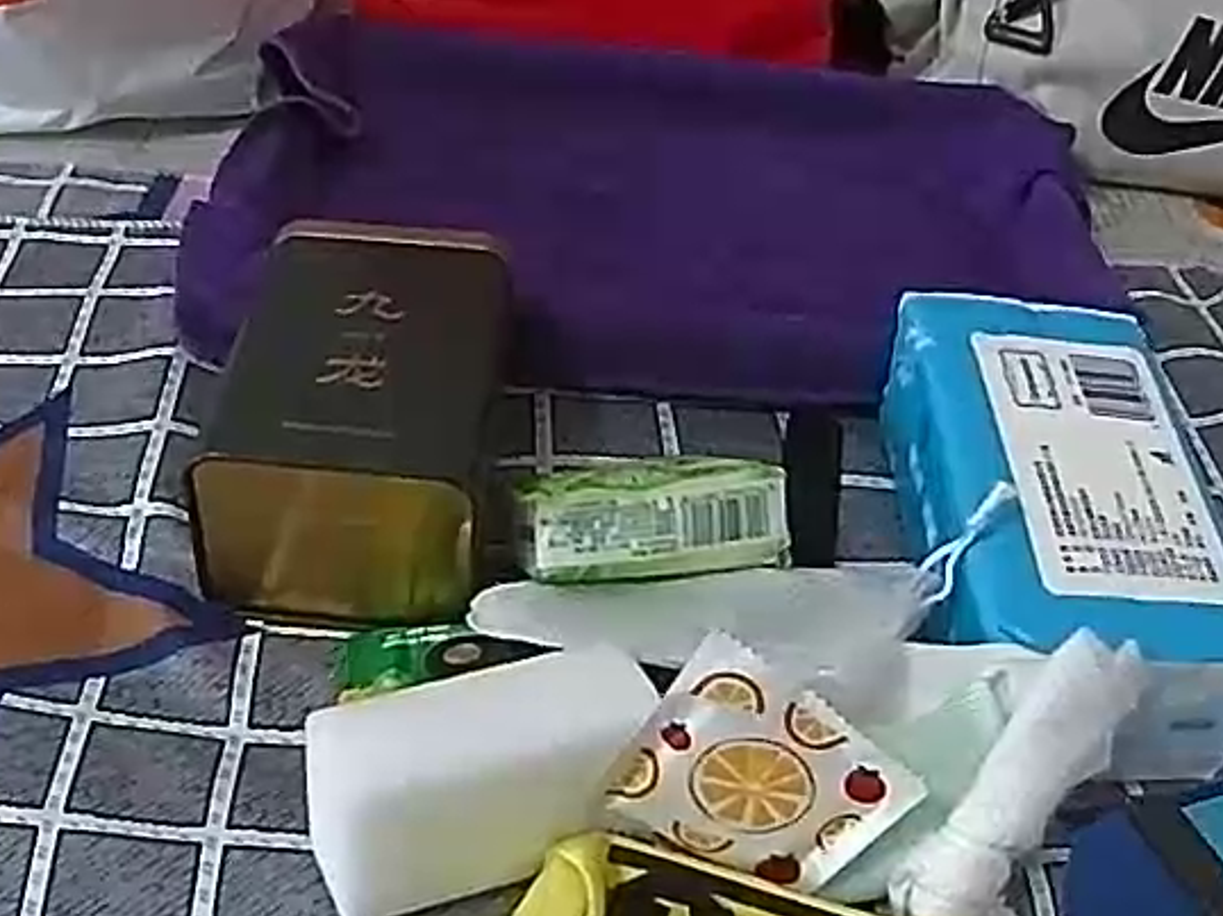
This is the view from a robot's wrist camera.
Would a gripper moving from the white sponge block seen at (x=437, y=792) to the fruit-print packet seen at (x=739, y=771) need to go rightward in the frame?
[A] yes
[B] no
[A] yes
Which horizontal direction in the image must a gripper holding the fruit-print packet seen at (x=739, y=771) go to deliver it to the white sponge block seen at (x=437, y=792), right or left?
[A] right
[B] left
[B] left
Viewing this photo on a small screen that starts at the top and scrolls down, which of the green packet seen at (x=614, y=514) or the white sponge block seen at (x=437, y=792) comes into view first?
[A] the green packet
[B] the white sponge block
[A] the green packet
